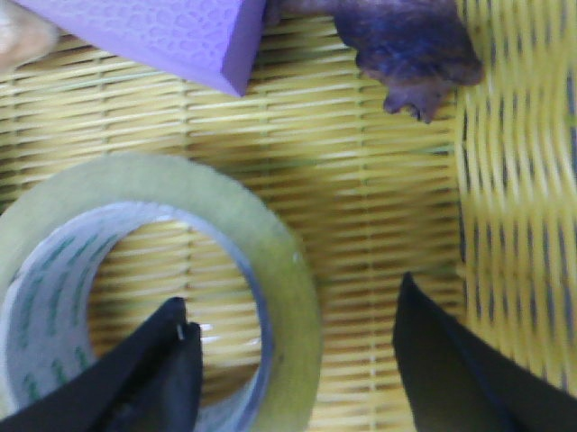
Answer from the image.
If the gripper moves 6 inches in the direction it points, is it still short of the yellow basket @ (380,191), or not? True or false?
=> False
Which side would I find the purple block on relative to my fingers, left or right?
=> Left
Alignment to the yellow basket, two components please: lateral and vertical. [inches]
=> 1.4 inches right, 0.5 inches up
In this wrist-cam shot, is the tape on the left or the right side of the fingers?
=> Left
